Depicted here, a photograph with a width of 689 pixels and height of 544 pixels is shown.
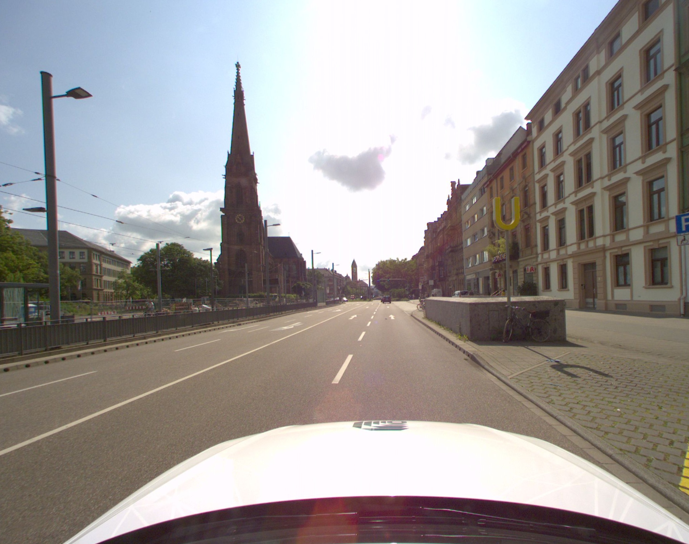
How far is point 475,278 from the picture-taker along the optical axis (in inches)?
1896

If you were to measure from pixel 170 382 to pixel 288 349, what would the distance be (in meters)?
3.83

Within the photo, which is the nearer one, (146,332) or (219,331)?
(146,332)

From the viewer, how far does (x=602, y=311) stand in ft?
59.7

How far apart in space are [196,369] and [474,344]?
280 inches

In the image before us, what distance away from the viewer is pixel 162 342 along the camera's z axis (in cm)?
1451

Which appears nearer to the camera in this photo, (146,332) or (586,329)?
(586,329)

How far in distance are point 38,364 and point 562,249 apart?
29.7 metres

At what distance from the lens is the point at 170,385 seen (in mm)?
6077

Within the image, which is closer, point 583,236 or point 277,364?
point 277,364

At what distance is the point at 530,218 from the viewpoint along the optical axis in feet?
96.1

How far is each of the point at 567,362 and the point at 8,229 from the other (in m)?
91.5

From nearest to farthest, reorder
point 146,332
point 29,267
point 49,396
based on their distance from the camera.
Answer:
point 49,396
point 146,332
point 29,267

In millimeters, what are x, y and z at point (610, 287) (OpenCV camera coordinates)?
(16417, 951, 18746)

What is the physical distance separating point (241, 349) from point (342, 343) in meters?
3.16

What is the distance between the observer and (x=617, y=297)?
18.2m

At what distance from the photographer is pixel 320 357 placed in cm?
837

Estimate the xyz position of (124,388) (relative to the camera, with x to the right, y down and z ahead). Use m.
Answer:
(-3.84, 2.06, 6.13)

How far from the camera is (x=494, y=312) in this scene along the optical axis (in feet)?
32.8

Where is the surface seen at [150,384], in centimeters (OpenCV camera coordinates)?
(-353, 207, 633)

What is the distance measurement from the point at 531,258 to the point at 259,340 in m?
26.5

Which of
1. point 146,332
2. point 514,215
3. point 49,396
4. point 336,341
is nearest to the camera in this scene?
point 49,396

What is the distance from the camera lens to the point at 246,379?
21.1 ft
